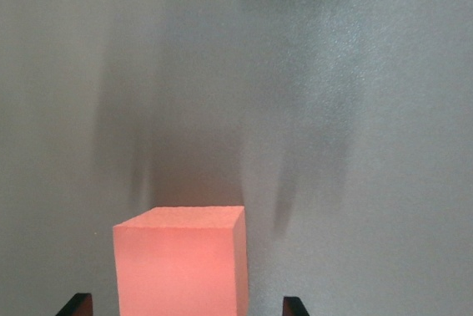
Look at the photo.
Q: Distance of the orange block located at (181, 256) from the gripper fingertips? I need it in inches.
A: 1.3
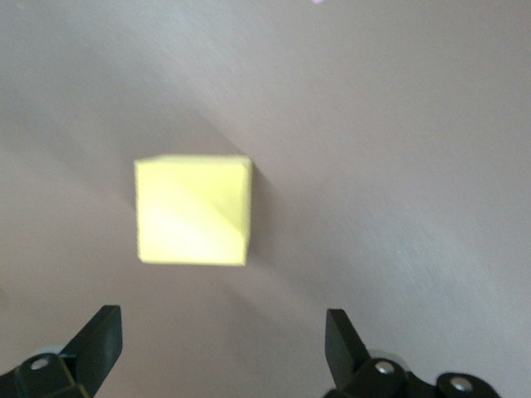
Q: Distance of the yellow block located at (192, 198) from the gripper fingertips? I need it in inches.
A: 3.0
